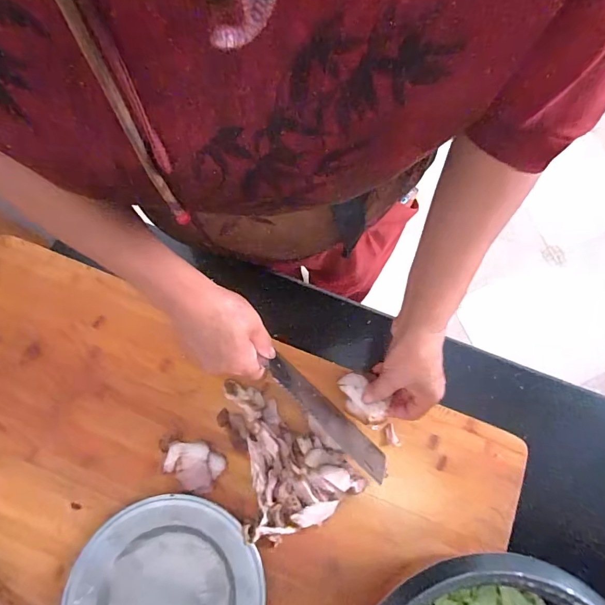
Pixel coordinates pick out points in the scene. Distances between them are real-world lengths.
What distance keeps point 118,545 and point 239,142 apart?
0.473 m

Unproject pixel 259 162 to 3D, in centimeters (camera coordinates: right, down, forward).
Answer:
(-2.2, -7.2, 20.9)

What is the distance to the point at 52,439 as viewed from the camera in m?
0.504

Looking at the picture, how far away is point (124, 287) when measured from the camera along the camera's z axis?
0.562 meters

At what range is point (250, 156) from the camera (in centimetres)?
20.6

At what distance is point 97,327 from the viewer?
1.787ft

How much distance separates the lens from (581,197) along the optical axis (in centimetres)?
155.8

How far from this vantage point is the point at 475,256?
0.359m

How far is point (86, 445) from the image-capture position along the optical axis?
0.497 m

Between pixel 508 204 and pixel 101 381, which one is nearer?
pixel 508 204

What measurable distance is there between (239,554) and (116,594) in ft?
0.468

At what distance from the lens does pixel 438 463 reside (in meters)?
0.481

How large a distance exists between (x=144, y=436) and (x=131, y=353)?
0.352 ft

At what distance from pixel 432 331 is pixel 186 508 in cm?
34.5

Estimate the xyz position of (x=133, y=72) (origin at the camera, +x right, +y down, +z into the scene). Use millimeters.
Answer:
(-70, -96, 173)

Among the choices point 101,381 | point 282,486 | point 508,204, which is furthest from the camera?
point 101,381

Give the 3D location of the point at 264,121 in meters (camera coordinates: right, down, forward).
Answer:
(-0.018, -0.087, 0.194)

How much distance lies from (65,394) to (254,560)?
0.303 meters

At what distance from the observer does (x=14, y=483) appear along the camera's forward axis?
493 millimetres

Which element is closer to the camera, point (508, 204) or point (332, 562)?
point (508, 204)

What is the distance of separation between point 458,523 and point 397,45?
1.588ft

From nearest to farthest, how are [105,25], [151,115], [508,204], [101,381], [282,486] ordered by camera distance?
[105,25]
[151,115]
[508,204]
[282,486]
[101,381]

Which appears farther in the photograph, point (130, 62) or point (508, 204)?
point (508, 204)
